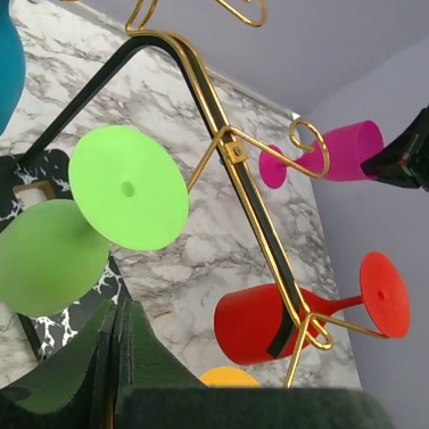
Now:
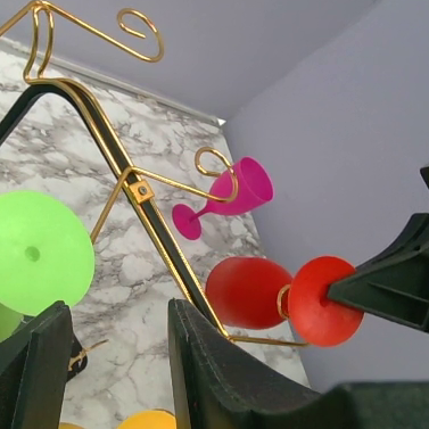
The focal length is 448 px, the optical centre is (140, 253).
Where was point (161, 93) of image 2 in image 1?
[237, 80]
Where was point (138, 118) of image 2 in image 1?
hidden
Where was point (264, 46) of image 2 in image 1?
[353, 37]
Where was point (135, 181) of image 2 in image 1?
[231, 141]
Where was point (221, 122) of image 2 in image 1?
[295, 116]
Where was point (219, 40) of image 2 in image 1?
[306, 27]
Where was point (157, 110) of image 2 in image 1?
[233, 96]
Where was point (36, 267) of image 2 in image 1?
[131, 203]
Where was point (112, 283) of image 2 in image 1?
[174, 262]
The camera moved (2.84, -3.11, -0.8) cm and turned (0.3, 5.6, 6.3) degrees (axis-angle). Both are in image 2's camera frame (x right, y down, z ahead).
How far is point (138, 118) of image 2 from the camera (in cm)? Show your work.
Match in image 1: hidden, so can't triangulate
Depth: about 87.1 cm
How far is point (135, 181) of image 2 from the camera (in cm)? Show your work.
Match in image 1: (231, 141)
Lens distortion: small
Corrected for the turn = (231, 141) rotated by (-0.3, -5.6, -6.3) degrees = (174, 138)
Disparity in y = 138 - 181 = -43 px
Pixels from centre = 138 - 253 = -115 px
Depth = (focal length * move down - pixels from centre * move ahead) / disparity = (448 * (-3.11) - (-115) * (-0.8)) / (-43) = (-1393.28 - 92) / (-43) = -1485.28 / (-43) = 34.5 cm
